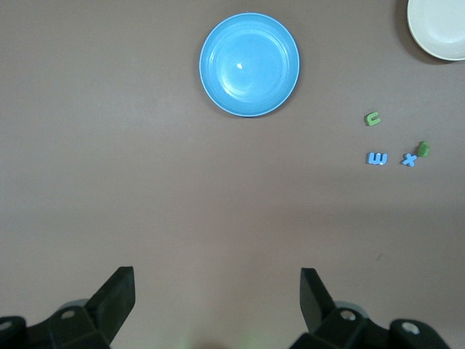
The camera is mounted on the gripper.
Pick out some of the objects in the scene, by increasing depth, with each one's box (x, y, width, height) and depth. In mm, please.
white plate: [408, 0, 57, 60]; 551 mm
blue plate: [199, 12, 100, 105]; 577 mm
blue letter: [403, 153, 14, 14]; 592 mm
blue letter: [368, 153, 20, 12]; 596 mm

